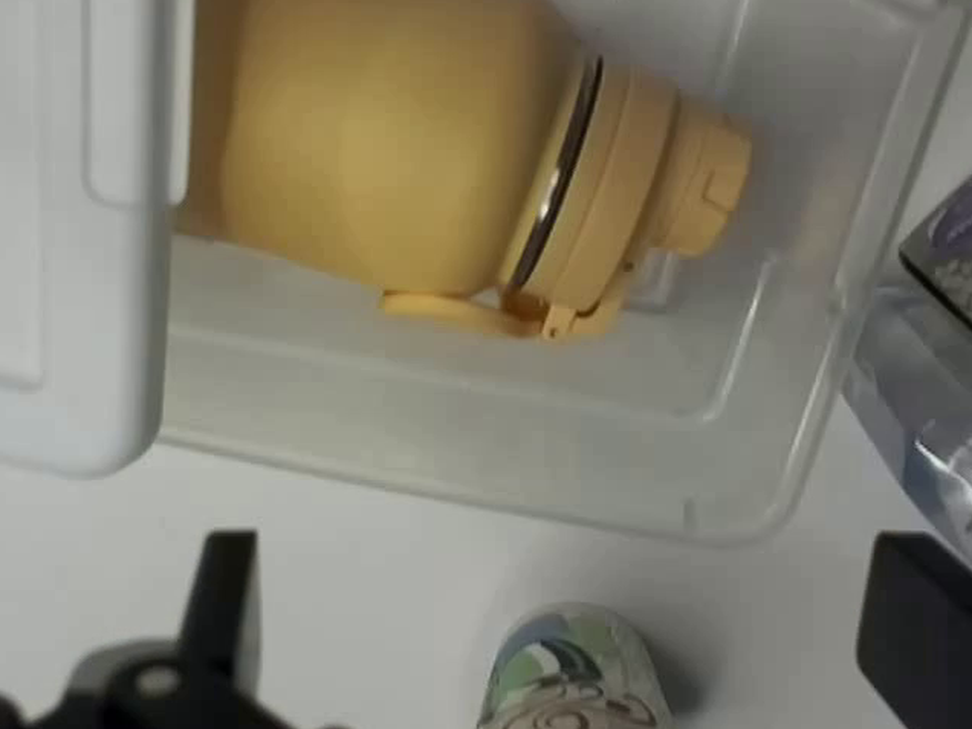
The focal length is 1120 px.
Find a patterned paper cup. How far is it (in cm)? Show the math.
Pixel: (576, 720)
Endpoints: (477, 719), (670, 710)
Size in the image = sqrt((670 - 477)^2 + (719 - 710)^2) = 193 px
Real size ≈ 6.1 cm
Distance from the camera = focal length * real size / size in the image = 1120 * 6.1 / 193 = 35.4 cm
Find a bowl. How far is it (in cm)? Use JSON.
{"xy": [518, 434], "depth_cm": 38.8}
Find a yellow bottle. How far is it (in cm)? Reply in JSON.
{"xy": [399, 115], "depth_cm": 26.8}
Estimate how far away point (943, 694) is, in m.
0.140
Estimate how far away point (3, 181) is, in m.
0.262
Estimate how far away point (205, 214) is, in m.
0.301
